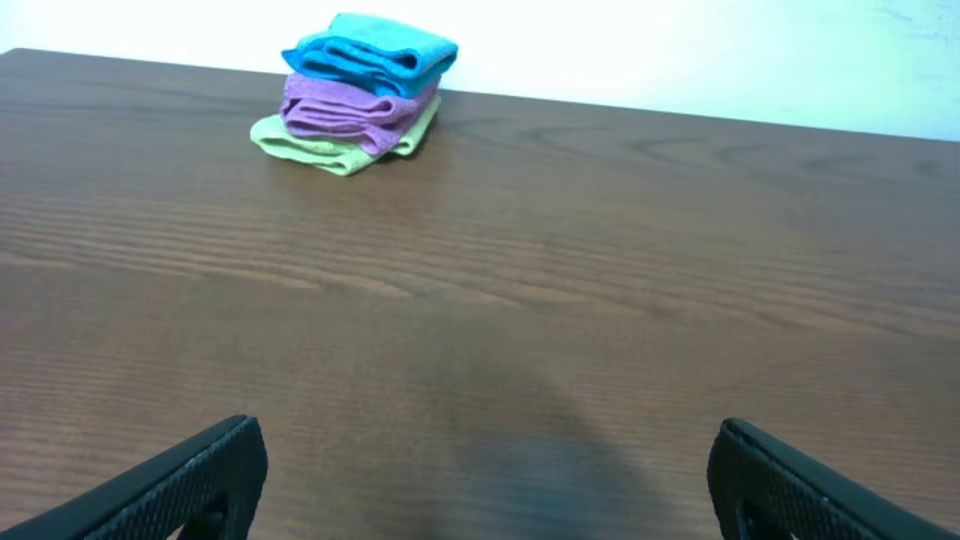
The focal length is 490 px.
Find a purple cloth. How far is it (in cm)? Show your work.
Position in the image: (327, 110)
Edges: (280, 111), (414, 119)
Size in the image = sqrt((414 - 280)**2 + (119 - 111)**2) = 134 px
True size ~ 11.6 cm
Distance = focal length * true size / size in the image = 490 * 11.6 / 134 = 42.4 cm
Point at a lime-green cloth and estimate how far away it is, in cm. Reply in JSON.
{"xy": [338, 156], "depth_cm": 42.1}
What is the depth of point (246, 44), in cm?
56.2
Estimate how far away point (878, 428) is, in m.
0.281
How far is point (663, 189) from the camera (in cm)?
45.8
